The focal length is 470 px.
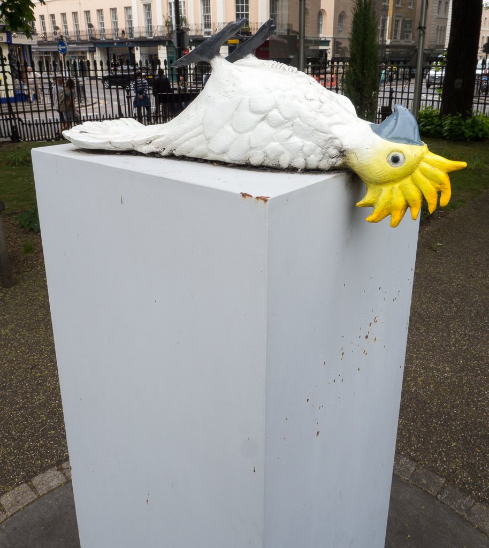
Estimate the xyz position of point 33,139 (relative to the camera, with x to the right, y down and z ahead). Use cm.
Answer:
(-462, -295, 1027)

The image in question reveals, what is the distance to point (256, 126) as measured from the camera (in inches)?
47.9

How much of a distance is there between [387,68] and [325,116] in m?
12.6

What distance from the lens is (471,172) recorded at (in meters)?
8.33

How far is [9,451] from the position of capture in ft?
9.04

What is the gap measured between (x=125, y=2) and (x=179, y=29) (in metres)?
32.4

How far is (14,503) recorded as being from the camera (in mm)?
2395

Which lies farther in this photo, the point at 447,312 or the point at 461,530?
the point at 447,312

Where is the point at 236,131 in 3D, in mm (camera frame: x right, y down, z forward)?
(-22, -377, 1243)

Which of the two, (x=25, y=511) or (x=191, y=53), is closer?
(x=191, y=53)

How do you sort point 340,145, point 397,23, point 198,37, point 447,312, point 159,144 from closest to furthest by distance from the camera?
point 340,145 → point 159,144 → point 447,312 → point 397,23 → point 198,37

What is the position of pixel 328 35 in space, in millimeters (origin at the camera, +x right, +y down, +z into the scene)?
(3576, -10139, 19891)

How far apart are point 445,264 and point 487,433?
2.70 metres

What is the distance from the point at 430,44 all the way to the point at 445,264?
65.4 feet

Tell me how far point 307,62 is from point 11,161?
27.9 feet

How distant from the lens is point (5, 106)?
1403 centimetres

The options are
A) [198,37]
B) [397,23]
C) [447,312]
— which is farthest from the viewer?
[198,37]

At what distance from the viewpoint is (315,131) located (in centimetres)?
118

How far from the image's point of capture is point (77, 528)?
225 cm

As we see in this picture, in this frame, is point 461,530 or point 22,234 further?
point 22,234

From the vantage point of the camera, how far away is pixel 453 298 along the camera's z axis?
454cm

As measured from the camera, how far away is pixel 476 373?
11.4 ft

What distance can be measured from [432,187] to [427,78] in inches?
521
